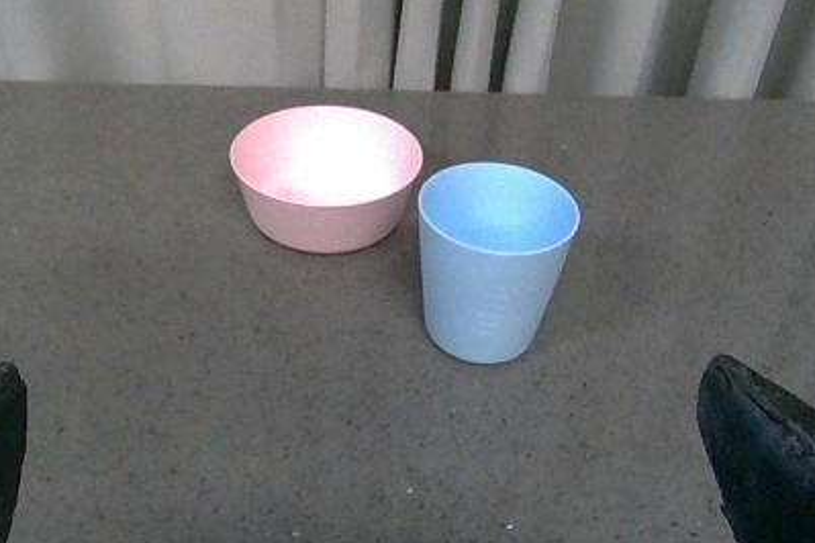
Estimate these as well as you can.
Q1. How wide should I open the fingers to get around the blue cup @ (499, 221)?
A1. 0.066 m

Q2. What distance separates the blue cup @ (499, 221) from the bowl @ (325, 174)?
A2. 0.155 m

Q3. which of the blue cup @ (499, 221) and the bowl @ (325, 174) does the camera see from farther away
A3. The bowl

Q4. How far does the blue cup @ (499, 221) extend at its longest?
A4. 0.102 m

